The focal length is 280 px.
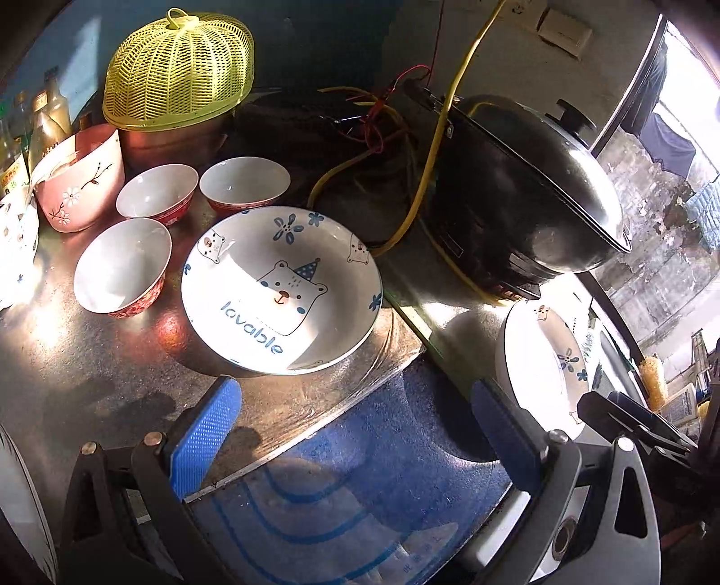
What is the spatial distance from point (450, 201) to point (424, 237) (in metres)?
0.070

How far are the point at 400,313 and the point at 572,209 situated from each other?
7.95 inches

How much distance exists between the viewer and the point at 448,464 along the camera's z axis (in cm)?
22.0

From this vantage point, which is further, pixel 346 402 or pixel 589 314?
pixel 589 314

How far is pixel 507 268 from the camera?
0.934 feet

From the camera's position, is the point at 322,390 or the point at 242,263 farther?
the point at 242,263

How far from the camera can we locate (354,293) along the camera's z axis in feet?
0.893

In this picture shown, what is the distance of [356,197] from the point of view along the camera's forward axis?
1.193ft

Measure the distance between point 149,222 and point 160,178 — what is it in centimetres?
10.7

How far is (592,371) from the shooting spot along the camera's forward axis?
1.027ft

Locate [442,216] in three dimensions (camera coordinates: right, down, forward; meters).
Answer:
(0.104, -0.104, 0.328)

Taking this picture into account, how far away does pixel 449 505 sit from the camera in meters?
0.195

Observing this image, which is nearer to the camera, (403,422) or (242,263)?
(403,422)

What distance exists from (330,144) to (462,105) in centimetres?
18.1

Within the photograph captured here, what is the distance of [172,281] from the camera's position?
0.781ft

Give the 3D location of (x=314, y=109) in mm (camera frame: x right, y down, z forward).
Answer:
(-60, -254, 304)

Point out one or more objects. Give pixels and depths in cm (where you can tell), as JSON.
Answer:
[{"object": "blue mat", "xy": [360, 486], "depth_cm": 19.2}, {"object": "pink flowered bowl", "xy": [79, 189]}, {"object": "yellow mesh food cover", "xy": [180, 68]}, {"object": "yellow cable", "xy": [432, 149]}]

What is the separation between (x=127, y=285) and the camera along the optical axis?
0.680 feet
